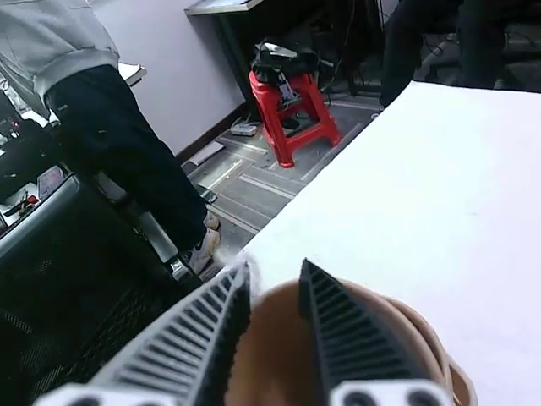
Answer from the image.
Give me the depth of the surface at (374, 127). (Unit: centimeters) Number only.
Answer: 52.7
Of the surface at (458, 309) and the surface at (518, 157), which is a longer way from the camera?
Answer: surface at (518, 157)
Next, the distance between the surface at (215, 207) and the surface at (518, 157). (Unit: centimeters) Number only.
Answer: 151.8
